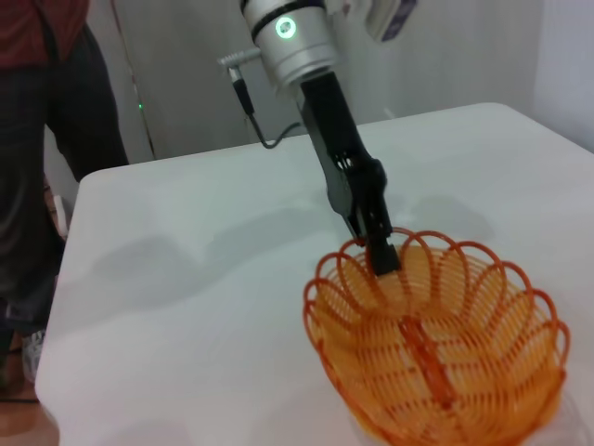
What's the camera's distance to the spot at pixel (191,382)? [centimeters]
About 40.8 centimeters.
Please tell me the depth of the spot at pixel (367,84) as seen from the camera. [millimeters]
It's about 1644 millimeters away.
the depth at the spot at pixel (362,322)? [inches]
16.4 inches or so.
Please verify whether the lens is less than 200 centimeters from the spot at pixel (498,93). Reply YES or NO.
YES
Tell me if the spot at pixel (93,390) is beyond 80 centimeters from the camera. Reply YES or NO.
NO
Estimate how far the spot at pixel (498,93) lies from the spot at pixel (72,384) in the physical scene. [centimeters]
That's roughly 79.5 centimeters.
